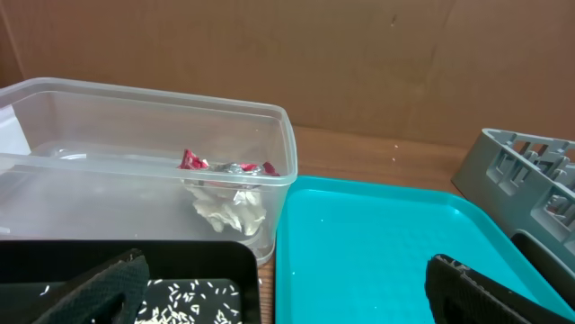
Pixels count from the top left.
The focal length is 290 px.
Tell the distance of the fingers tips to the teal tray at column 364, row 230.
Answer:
Approx. 11.5 inches.
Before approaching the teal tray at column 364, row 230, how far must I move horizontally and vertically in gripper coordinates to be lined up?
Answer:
3.8 inches right; 6.5 inches down.
